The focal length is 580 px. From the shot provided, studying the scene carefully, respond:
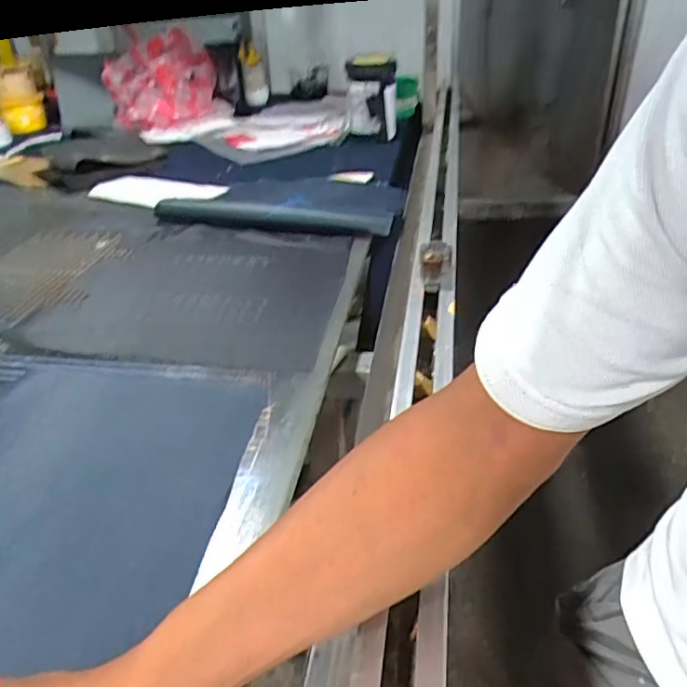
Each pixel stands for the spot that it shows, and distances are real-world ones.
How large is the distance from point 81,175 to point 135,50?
1.075ft

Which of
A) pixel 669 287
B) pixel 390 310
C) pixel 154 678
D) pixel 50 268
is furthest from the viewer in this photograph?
pixel 50 268

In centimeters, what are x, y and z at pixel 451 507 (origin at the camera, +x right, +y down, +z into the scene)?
(5.4, 8.2, 29.1)

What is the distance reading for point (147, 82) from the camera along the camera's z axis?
1178 millimetres

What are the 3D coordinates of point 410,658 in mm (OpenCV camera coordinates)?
(39, 186, 342)

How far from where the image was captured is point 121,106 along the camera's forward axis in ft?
4.071

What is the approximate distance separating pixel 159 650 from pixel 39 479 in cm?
28.0

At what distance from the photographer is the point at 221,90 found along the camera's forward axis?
126.9 centimetres

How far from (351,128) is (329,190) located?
0.268m

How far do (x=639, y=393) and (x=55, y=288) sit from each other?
69.8 centimetres

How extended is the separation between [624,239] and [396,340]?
44.2cm

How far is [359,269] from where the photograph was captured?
0.826 meters

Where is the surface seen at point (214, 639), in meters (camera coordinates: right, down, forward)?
(-0.059, 0.135, 0.265)

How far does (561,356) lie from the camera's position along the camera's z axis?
0.246m

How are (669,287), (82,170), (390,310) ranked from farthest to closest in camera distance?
(82,170)
(390,310)
(669,287)

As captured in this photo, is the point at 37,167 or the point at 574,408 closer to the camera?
the point at 574,408

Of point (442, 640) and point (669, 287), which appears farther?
point (442, 640)

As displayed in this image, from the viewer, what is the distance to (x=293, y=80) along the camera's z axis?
1360 mm

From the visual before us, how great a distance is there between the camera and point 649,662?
0.465 m

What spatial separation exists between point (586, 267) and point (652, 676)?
40.2 centimetres

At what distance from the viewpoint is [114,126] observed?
4.034ft

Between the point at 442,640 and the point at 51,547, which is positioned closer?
the point at 442,640

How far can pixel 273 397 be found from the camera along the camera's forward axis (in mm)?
551
